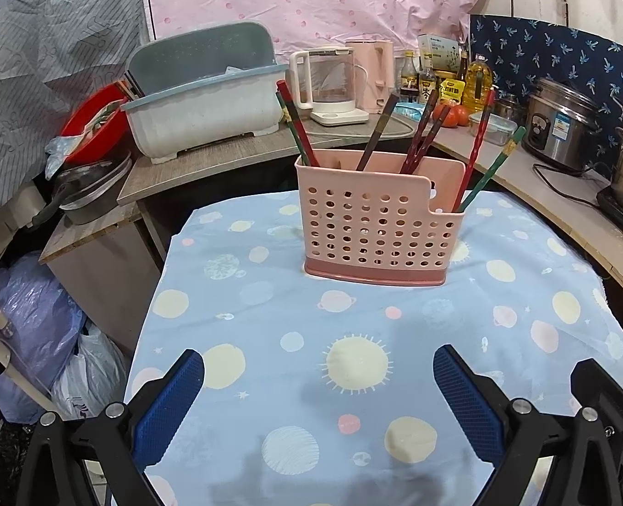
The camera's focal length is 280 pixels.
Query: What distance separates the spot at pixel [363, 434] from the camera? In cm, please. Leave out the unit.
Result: 20.4
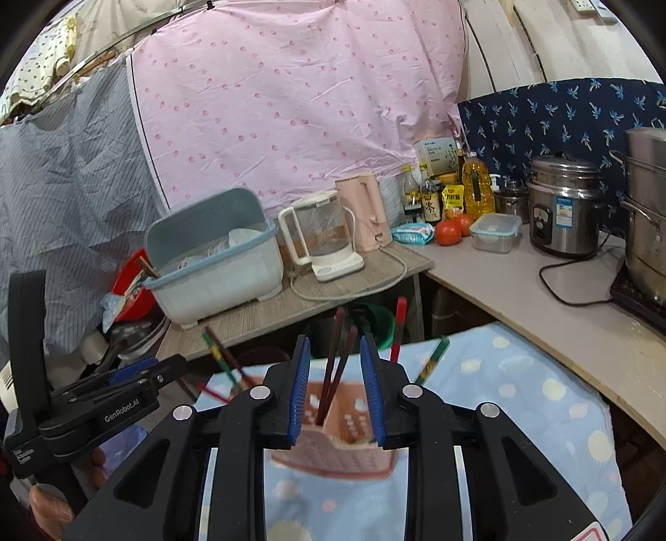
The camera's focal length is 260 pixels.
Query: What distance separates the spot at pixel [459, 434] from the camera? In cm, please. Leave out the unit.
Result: 6.1
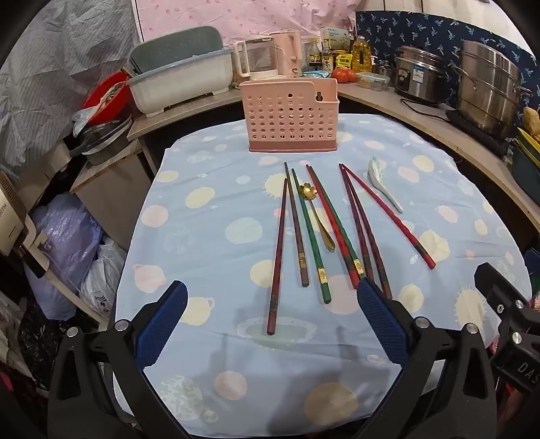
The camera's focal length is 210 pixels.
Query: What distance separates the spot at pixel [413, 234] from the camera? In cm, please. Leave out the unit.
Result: 23.3
